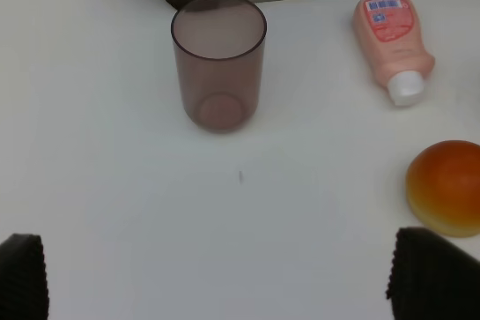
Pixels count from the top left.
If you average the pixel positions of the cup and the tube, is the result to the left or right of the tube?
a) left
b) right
a
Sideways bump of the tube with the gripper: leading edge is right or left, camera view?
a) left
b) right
b
